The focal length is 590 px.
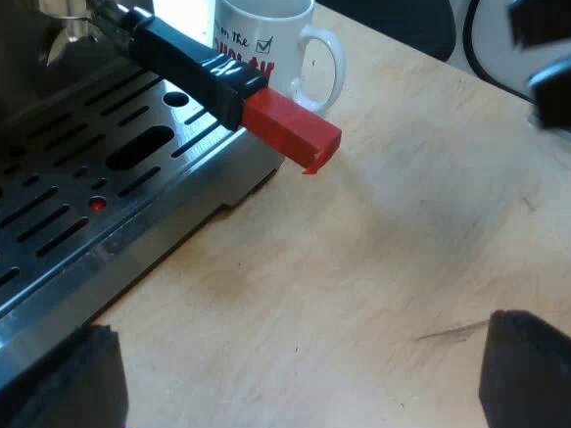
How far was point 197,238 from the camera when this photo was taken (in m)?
0.426

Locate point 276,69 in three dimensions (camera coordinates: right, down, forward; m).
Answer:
(-0.007, -0.121, 0.499)

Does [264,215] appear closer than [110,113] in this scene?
No

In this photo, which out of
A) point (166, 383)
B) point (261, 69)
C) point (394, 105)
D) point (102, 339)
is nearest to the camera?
point (102, 339)

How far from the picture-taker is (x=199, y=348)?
1.203 feet

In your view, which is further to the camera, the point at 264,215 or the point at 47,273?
the point at 264,215

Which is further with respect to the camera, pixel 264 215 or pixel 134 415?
pixel 264 215

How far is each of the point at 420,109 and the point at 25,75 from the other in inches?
13.98

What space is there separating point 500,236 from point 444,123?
0.466 feet

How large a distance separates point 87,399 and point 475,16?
147.2cm

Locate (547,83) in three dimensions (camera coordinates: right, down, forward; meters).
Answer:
(0.101, -0.050, 0.233)

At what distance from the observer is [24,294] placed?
311 mm

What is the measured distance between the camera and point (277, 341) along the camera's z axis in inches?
14.91

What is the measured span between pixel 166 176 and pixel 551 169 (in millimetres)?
358

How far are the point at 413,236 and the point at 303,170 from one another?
4.15 inches

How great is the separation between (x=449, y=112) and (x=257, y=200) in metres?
0.236

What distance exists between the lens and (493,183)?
1.709ft

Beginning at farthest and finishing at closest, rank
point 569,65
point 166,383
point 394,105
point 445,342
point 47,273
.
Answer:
point 394,105 → point 445,342 → point 166,383 → point 47,273 → point 569,65

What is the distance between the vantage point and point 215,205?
41.1 centimetres

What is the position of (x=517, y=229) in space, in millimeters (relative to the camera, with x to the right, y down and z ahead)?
(188, 13, 485)

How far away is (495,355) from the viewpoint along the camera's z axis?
4.43 inches

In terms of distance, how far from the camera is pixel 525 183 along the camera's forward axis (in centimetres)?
52.8

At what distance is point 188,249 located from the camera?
419 millimetres
